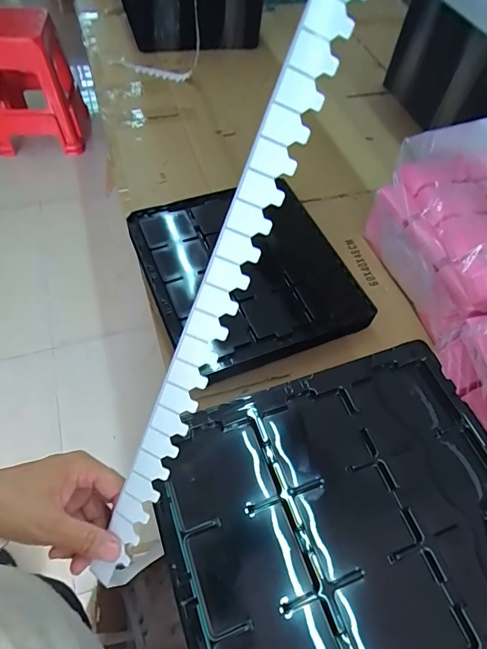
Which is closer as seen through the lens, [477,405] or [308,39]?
[308,39]

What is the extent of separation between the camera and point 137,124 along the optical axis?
3.421ft

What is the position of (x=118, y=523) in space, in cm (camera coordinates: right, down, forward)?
(-10.0, 16.0, 33.6)

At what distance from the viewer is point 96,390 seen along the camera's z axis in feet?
5.22

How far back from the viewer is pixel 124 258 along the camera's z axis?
1598mm

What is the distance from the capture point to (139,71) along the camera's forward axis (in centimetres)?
110.9

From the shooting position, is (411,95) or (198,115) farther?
(411,95)

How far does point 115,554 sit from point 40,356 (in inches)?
51.95

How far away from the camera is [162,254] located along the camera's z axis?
74.9cm

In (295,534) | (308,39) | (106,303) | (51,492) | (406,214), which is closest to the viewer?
(308,39)

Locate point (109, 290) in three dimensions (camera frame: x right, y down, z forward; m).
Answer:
(-0.515, -0.131, 1.600)

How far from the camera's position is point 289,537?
38.6 cm

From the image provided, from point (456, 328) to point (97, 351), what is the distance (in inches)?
48.46

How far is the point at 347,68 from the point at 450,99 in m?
0.33

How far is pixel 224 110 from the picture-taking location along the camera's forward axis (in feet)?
3.35

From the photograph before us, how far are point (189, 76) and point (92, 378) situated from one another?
3.468ft

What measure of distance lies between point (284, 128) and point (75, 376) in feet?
4.84

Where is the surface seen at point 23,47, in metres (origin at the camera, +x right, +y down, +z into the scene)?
(-0.816, -1.030, 1.552)

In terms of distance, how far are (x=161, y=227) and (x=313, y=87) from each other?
55.1 centimetres

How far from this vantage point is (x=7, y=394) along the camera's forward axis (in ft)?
4.96

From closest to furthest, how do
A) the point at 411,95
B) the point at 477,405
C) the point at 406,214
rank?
1. the point at 477,405
2. the point at 406,214
3. the point at 411,95

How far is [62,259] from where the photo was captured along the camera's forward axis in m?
1.53

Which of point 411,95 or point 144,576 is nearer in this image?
point 144,576
